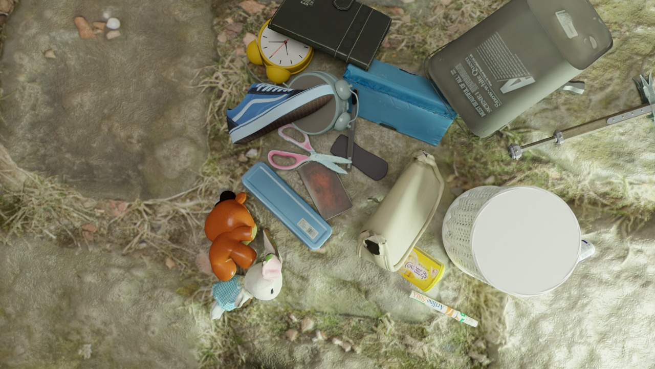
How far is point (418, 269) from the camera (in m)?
0.890
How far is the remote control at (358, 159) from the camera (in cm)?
95.6
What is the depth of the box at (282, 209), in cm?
94.3
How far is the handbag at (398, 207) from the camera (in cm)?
84.9
